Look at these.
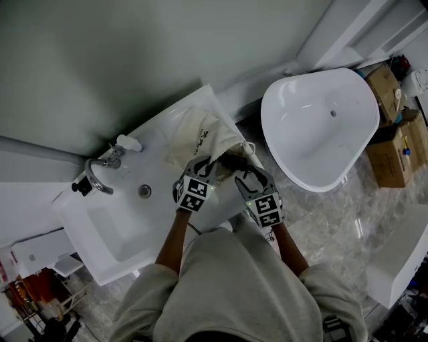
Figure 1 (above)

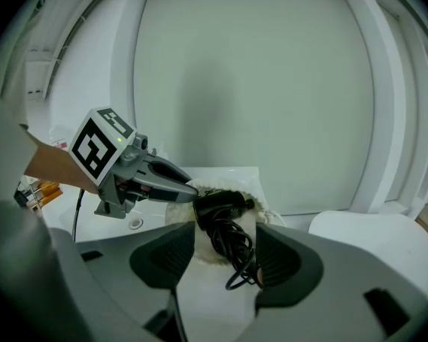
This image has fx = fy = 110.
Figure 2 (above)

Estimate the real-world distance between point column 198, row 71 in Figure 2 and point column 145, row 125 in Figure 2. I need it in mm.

467

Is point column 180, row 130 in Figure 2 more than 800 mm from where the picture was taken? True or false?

false

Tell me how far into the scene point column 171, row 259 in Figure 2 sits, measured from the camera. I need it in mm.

66

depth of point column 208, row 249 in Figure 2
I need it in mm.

194

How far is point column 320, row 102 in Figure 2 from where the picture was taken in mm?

376

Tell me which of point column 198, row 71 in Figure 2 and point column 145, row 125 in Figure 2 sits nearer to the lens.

point column 198, row 71 in Figure 2

